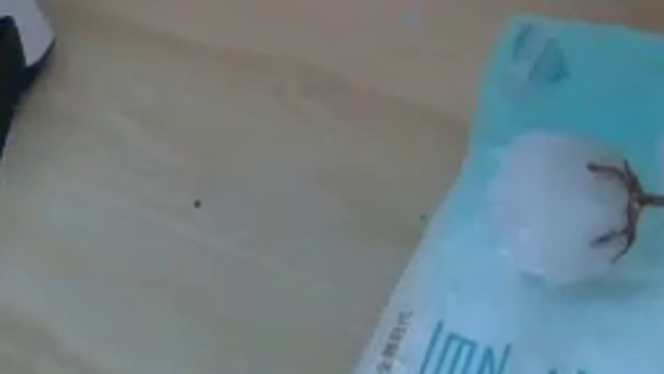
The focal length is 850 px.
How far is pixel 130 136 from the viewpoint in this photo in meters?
0.329

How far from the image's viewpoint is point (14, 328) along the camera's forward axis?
0.288 m

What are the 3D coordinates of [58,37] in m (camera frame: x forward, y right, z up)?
(0.368, -0.123, 0.066)

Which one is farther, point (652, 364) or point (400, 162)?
point (400, 162)

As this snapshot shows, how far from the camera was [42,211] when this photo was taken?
314 mm

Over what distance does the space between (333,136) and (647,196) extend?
0.123 m

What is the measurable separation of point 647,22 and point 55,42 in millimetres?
247

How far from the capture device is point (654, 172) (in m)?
0.231

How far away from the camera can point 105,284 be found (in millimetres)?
294

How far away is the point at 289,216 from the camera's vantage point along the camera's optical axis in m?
0.299

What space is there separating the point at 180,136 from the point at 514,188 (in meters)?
0.142

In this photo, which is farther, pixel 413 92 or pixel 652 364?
pixel 413 92

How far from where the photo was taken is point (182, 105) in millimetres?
334

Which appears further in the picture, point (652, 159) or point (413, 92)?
point (413, 92)

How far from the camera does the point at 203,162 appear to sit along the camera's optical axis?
31.7 centimetres

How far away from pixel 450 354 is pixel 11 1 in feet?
0.787

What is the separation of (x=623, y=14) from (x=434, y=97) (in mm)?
83

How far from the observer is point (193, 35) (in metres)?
0.356

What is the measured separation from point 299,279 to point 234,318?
0.080 feet

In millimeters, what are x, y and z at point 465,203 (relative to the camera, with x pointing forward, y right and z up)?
(235, 36, -4)

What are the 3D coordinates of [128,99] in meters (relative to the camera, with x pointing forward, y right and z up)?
(0.340, -0.083, 0.035)
